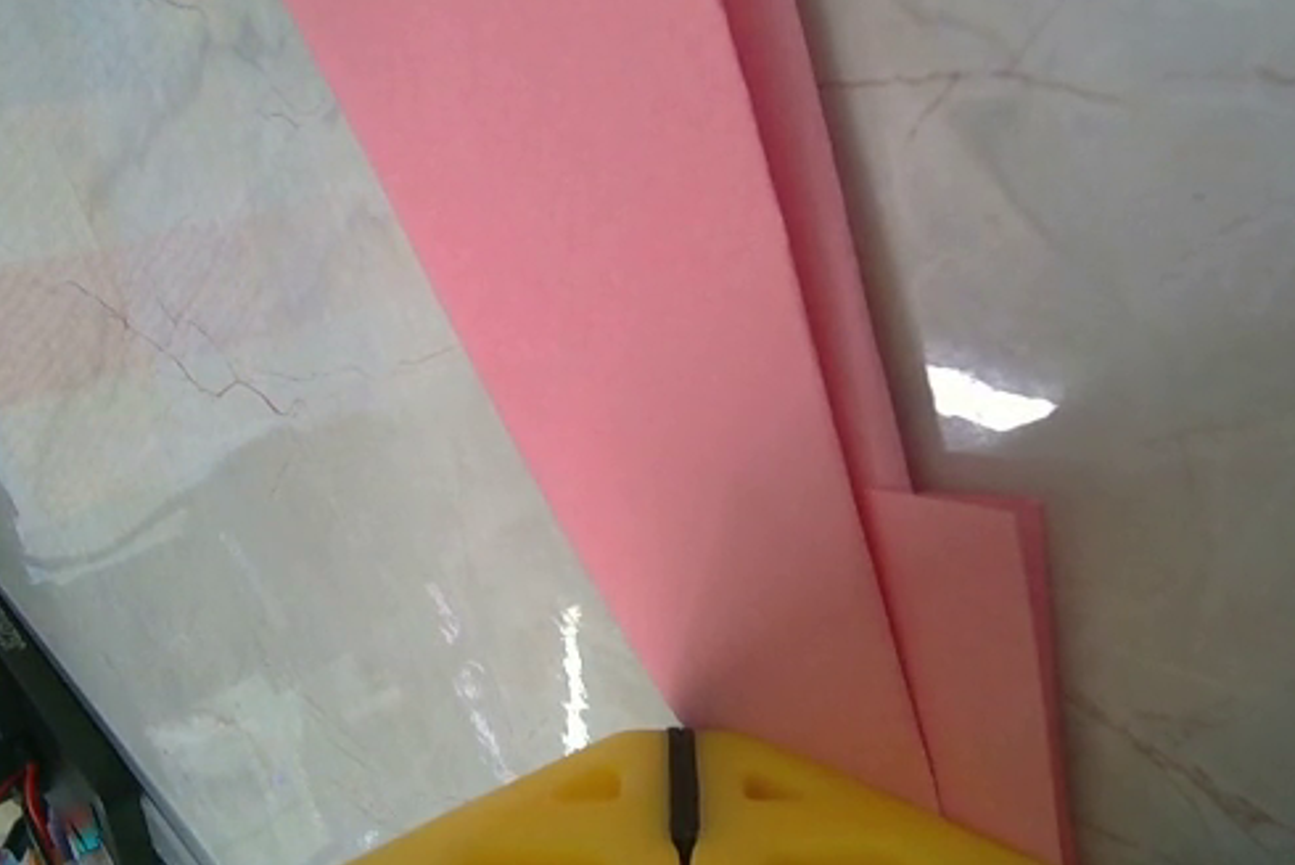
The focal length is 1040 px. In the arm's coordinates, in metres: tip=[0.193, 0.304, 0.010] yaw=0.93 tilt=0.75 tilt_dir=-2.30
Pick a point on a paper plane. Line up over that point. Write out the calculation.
Paper plane: at (609, 236)
Spot straight below the gripper: (714, 768)
Gap right in the image ~ -0.008 m
Gap up in the image ~ 0.049 m
Image right, in the arm's axes = (cos(yaw), sin(yaw)) = (cos(0.93), sin(0.93)) = (0.598, 0.802)
Image up, in the arm's axes = (-sin(yaw), cos(yaw)) = (-0.802, 0.598)
Move = gap right * image right + gap up * image up = -0.008 * (0.598, 0.802) + 0.049 * (-0.802, 0.598) = (-0.044, 0.023) m
Goal = tip + move = (0.193, 0.304) + (-0.044, 0.023) = (0.149, 0.327) m
Distance to move = sqrt((-0.044)**2 + 0.023**2) = 0.050 m
Already lined up (within 0.02 m)? 0.050 >= 0.02, so no
